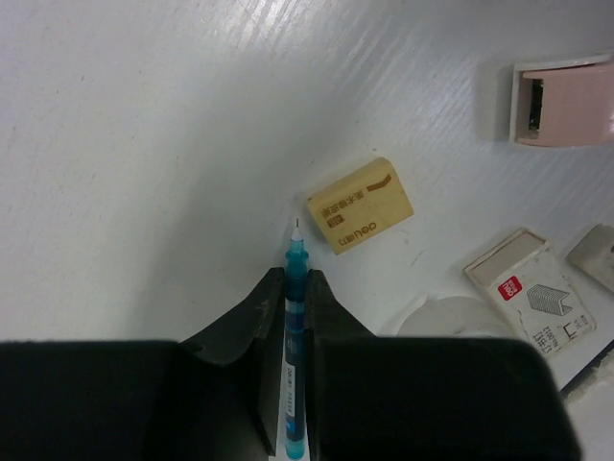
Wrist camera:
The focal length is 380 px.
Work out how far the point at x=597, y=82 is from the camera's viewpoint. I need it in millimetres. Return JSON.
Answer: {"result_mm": 103}
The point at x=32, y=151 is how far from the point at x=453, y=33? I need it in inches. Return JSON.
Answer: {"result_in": 5.6}
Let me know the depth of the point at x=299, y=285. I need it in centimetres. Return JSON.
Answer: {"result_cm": 14.2}
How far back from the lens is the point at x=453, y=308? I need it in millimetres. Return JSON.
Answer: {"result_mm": 156}
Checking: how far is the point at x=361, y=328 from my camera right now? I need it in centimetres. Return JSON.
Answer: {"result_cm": 8.7}
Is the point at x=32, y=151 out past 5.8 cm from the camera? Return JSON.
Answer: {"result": true}
